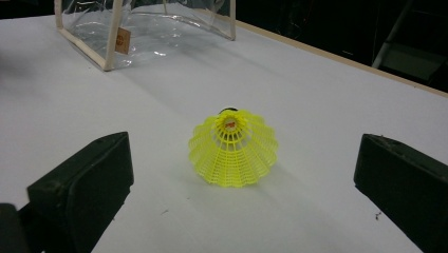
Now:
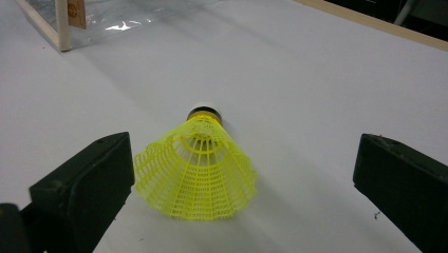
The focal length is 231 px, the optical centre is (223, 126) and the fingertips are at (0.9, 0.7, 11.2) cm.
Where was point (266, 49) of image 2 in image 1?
[270, 76]
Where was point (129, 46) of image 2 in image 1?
[160, 70]
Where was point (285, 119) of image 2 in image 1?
[290, 124]
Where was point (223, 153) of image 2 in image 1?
[247, 140]
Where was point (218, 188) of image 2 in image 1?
[244, 165]
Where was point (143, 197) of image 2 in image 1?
[192, 163]
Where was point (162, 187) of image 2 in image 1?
[203, 160]
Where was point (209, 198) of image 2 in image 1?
[238, 172]
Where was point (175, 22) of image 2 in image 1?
[195, 54]
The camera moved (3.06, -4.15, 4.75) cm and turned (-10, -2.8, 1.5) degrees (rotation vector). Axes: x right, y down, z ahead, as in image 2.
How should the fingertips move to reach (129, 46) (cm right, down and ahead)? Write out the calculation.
Same point in image 1: (160, 70)
Lens distortion: small
With the camera's turn undone = (160, 70) rotated by (10, 2.8, -1.5) degrees = (167, 28)
Parallax in x = 167 - 129 = 38 px
Pixels from centre = 167 - 223 = -56 px
Depth = (focal length · move right - pixels from centre · move ahead) / parallax = (231 · 3.06 - (-56) · 4.75) / 38 = (706.86 - (-266)) / 38 = 972.86 / 38 = 25.6 cm
Right of the camera = (x - centre x) · depth / focal length = (129 - 223) · 25.6 / 231 = -10.4 cm
Down from the camera = (y - centre y) · depth / focal length = (46 - 126) · 25.6 / 231 = -8.9 cm
Offset = (right, down, depth) - fingertips = (-10.4, -8.9, 25.6) - (0.9, 0.7, 11.2) = (-11.3, -9.6, 14.4) cm
Would closing now pinch that exact spot? no
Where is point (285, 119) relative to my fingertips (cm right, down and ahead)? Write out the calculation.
Same point in image 1: (290, 124)
Lens distortion: small
With the camera's turn undone = (290, 124) rotated by (10, 2.8, -1.5) degrees = (303, 81)
Parallax in y = 81 - 119 = -38 px
Pixels from centre = 81 - 126 = -45 px
Depth = (focal length · move down - pixels from centre · move ahead) / parallax = (231 · (-4.15) - (-45) · 4.75) / (-38) = (-958.65 - (-213.75)) / (-38) = -744.9 / (-38) = 19.6 cm
Right of the camera = (x - centre x) · depth / focal length = (285 - 223) · 19.6 / 231 = 5.3 cm
Down from the camera = (y - centre y) · depth / focal length = (119 - 126) · 19.6 / 231 = -0.6 cm
Offset = (right, down, depth) - fingertips = (5.3, -0.6, 19.6) - (0.9, 0.7, 11.2) = (4.4, -1.3, 8.4) cm
Would closing now pinch that exact spot? no
